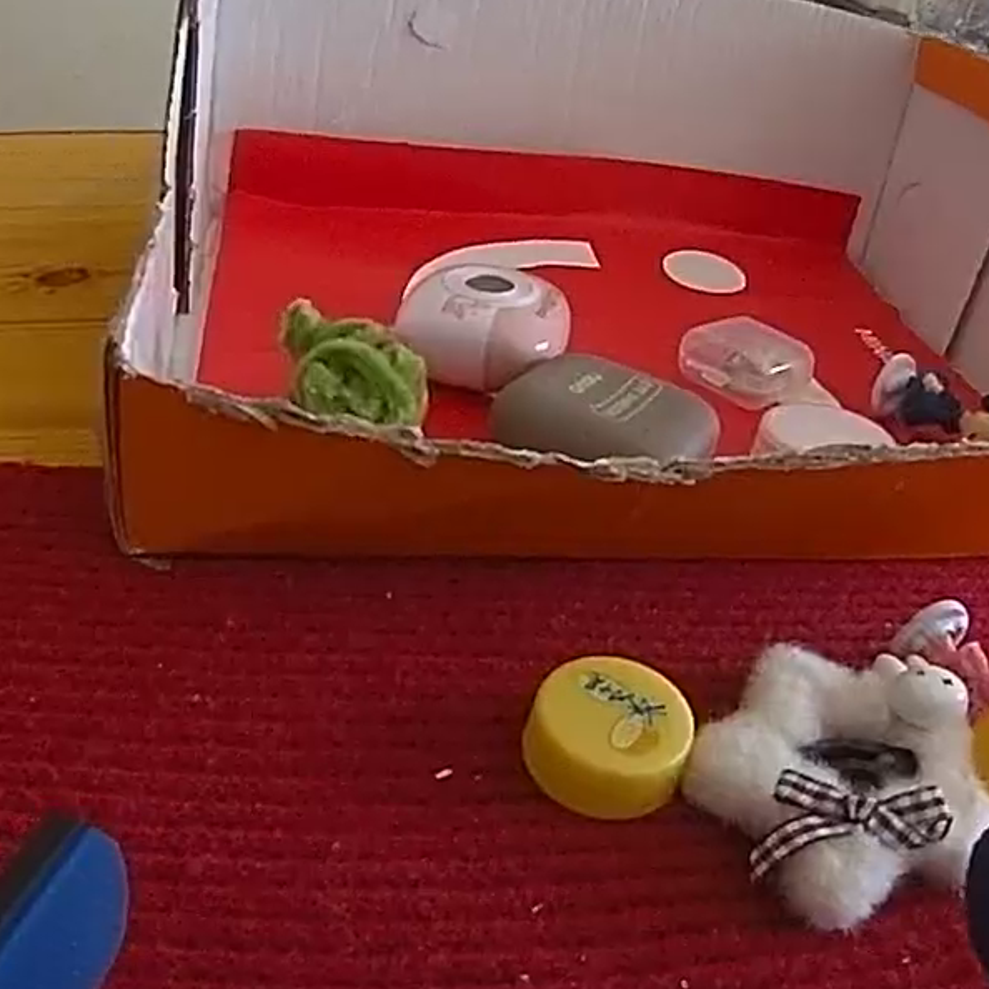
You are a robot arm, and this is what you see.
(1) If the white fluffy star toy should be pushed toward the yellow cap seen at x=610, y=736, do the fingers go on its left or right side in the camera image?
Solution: Right.
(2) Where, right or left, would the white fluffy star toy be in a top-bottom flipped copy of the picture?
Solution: Right.
